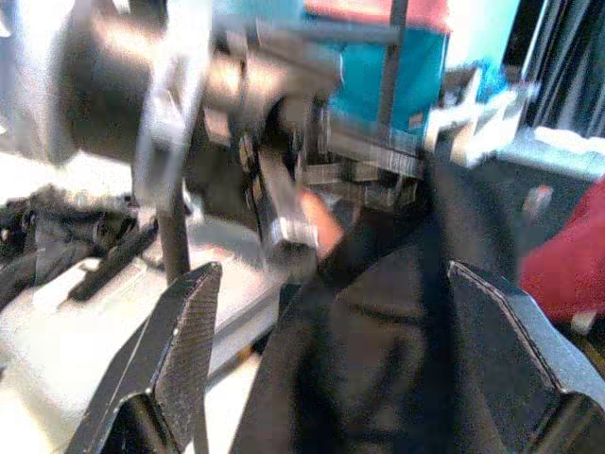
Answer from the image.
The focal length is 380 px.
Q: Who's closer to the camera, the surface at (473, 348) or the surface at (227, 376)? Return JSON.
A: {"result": "surface at (473, 348)"}
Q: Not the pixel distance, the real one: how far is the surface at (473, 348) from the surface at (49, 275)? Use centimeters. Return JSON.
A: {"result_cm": 90}
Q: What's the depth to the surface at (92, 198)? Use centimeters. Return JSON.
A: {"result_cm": 88}
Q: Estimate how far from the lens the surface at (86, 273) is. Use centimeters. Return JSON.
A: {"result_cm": 82}
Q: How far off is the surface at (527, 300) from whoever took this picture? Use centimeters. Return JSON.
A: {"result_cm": 9}
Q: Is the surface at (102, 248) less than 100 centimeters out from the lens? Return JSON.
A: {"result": true}
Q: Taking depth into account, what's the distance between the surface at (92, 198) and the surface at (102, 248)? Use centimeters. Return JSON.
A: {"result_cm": 13}
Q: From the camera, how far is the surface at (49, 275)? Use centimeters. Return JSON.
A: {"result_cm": 79}
